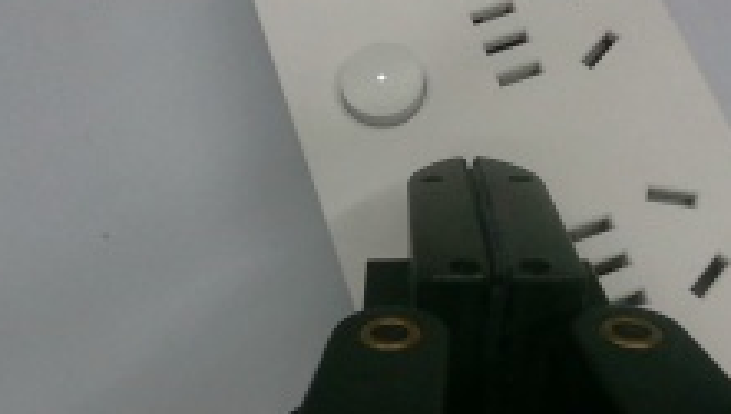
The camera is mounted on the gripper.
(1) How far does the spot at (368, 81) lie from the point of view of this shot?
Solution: ~12.6 centimetres
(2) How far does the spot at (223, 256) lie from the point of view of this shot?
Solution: ~15.1 centimetres
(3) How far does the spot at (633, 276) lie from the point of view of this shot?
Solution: ~11.0 centimetres
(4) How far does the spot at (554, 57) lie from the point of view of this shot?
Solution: ~12.5 centimetres
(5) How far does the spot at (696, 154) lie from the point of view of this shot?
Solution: ~11.5 centimetres
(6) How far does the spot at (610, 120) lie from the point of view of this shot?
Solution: ~11.9 centimetres
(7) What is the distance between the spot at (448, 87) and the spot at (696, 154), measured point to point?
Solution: ~4.3 centimetres
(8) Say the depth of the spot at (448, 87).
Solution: ~12.6 centimetres
